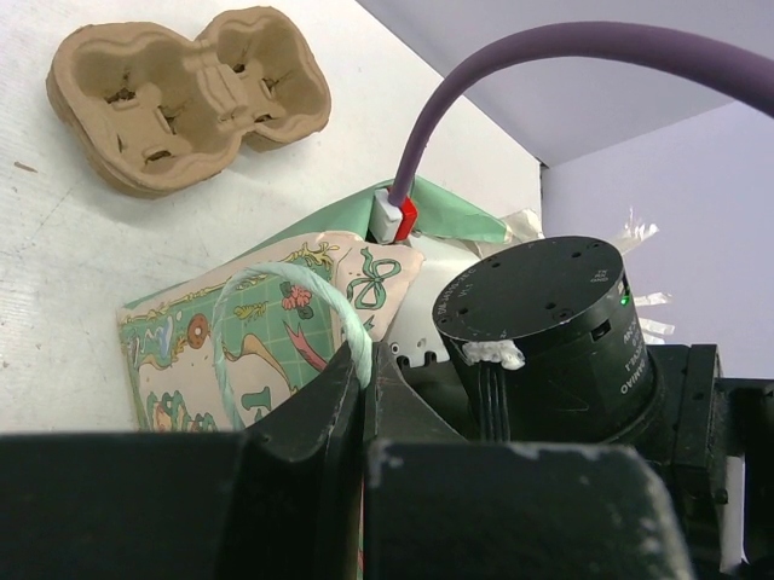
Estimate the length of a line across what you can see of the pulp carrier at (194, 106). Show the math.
Actual span ≈ 10.1 cm
Edge pixels: (160, 25), (221, 170)
Span in the image = √((221 − 160)² + (170 − 25)²) = 157 px
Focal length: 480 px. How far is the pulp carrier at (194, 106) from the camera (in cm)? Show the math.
Depth = focal length × actual span ÷ span in the image = 480 × 10.1 ÷ 157 = 30.9 cm
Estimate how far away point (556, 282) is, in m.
0.138
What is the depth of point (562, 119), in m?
0.789
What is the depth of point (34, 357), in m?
0.295
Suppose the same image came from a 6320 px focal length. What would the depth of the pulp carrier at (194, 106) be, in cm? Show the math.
Depth = focal length × actual span ÷ span in the image = 6320 × 10.1 ÷ 157 = 406.6 cm
